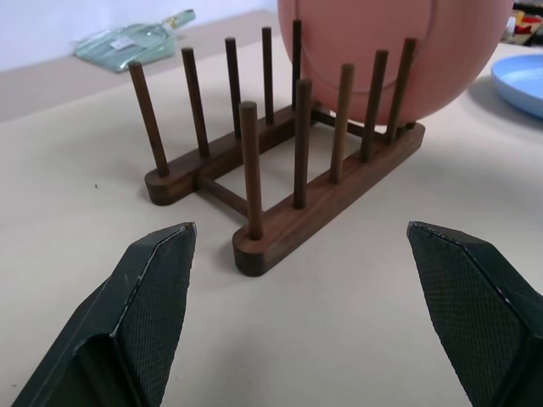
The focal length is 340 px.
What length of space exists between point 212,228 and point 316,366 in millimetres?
113

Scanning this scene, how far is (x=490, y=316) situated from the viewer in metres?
0.065

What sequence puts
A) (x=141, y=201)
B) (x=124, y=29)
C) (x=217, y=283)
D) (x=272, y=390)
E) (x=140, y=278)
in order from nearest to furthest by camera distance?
(x=140, y=278)
(x=272, y=390)
(x=217, y=283)
(x=141, y=201)
(x=124, y=29)

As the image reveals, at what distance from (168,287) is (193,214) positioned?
0.159m

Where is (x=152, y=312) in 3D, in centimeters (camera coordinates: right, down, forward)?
(-2.5, 2.3, 6.9)

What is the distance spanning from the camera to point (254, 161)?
0.520 feet

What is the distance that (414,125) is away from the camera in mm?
280

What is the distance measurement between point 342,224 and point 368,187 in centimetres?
4.2

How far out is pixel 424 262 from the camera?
0.311 ft

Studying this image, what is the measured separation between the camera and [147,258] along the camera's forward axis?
7.2 centimetres

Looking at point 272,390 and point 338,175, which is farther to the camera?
point 338,175

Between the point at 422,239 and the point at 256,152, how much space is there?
8.6 centimetres

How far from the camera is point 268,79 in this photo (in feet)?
0.902

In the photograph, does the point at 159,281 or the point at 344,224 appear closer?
the point at 159,281

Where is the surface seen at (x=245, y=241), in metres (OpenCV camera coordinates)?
(-0.015, 0.021, 0.183)

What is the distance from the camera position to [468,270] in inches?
2.85

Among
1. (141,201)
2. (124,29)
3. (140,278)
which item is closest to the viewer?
(140,278)

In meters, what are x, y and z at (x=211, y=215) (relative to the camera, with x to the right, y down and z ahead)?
(-0.043, 0.009, 0.233)

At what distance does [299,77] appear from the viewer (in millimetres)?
288

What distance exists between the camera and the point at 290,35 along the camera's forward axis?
0.277 m

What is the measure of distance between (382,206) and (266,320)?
4.95 inches

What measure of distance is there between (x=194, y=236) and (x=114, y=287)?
4.2cm
